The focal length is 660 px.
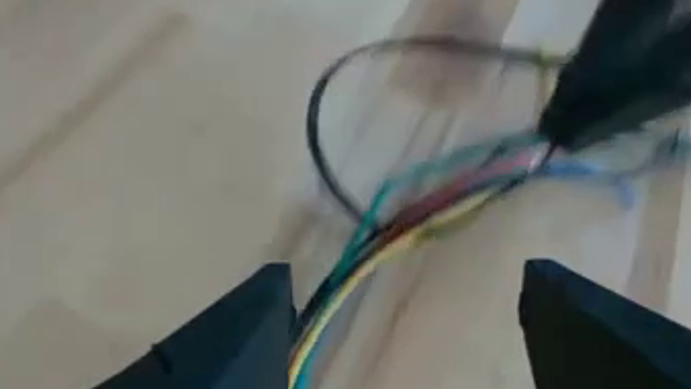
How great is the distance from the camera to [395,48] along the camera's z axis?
0.918 ft

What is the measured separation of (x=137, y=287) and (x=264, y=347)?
127 millimetres

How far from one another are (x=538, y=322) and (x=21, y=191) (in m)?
0.17

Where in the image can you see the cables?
(401, 218)

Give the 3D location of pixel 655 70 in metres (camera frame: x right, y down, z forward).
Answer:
(0.068, -0.027, 0.143)

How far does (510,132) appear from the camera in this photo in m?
0.26

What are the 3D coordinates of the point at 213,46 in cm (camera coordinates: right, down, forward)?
(-5.2, -5.8, 26.3)

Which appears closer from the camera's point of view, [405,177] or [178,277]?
[178,277]

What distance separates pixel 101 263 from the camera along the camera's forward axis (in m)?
0.20

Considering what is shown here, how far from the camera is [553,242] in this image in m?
0.23

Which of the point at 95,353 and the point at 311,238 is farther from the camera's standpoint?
the point at 311,238

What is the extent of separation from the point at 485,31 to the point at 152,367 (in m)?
0.26

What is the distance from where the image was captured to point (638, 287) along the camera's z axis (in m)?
0.23

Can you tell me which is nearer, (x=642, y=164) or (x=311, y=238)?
(x=311, y=238)

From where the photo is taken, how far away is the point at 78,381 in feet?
0.59

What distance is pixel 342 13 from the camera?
0.29 meters

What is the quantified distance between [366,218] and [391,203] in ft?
0.04

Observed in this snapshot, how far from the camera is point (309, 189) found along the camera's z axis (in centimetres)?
22.9
